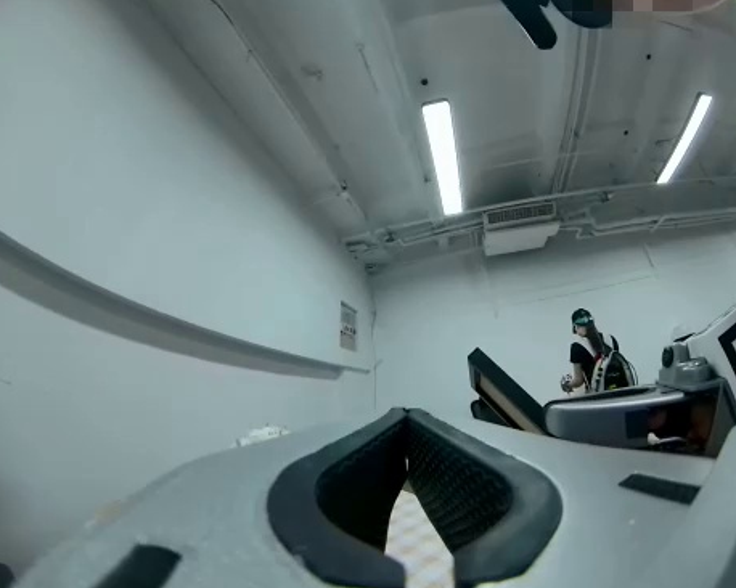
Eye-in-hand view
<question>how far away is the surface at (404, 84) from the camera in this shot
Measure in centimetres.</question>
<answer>143.7 cm</answer>
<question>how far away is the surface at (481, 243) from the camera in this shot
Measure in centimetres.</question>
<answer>321.0 cm</answer>
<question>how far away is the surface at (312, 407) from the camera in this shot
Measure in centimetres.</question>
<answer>217.4 cm</answer>
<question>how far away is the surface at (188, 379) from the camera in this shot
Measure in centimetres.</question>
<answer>123.4 cm</answer>
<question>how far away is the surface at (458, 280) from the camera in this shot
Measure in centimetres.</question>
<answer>319.4 cm</answer>
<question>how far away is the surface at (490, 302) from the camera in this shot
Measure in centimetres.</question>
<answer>293.7 cm</answer>
